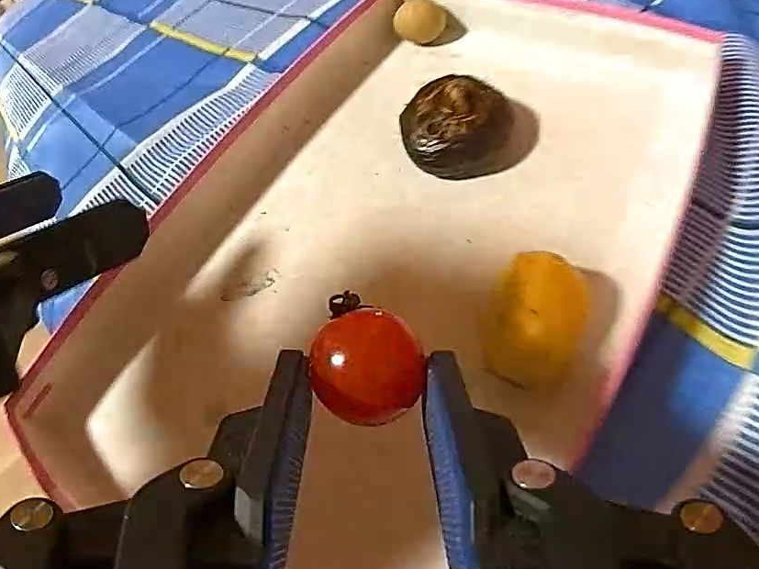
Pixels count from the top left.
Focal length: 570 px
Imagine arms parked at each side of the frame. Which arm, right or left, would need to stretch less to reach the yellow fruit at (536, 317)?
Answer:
right
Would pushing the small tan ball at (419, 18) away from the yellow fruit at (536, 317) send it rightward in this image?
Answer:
no
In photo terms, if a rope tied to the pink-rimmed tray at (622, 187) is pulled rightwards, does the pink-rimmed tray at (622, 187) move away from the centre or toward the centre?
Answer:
away from the centre
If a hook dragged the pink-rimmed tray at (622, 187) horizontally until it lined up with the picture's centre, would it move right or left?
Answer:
left
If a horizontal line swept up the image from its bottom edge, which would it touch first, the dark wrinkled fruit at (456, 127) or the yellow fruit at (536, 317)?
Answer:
the yellow fruit
